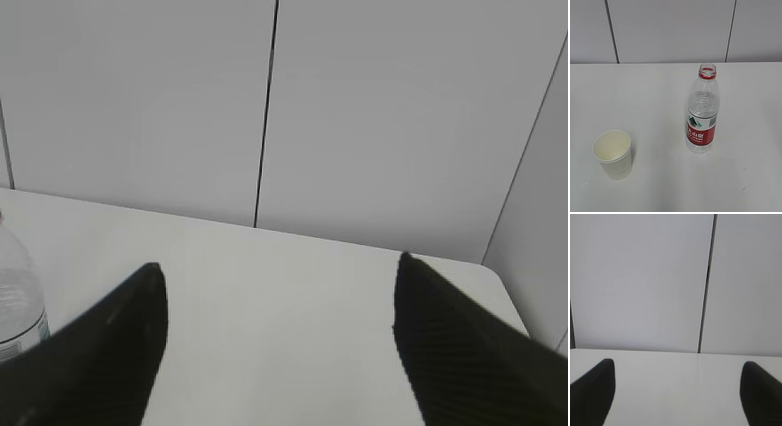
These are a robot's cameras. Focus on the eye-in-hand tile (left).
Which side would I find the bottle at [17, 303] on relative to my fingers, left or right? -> Left
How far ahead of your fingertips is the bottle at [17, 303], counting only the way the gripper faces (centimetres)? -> 16.6cm
